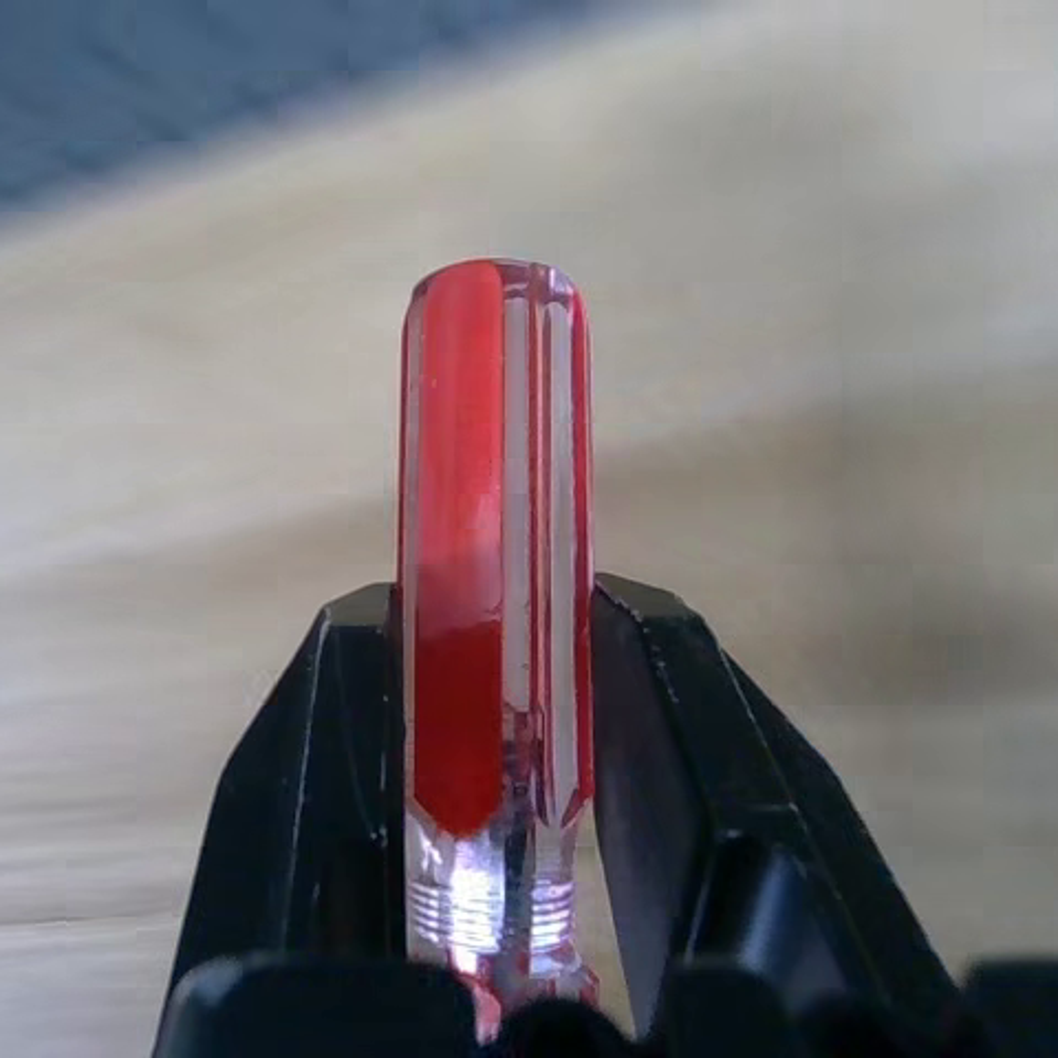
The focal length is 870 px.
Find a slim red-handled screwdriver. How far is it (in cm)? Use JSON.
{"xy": [463, 488], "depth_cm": 9.6}
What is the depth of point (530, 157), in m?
0.18
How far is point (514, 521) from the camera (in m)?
0.10
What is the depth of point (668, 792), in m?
0.07
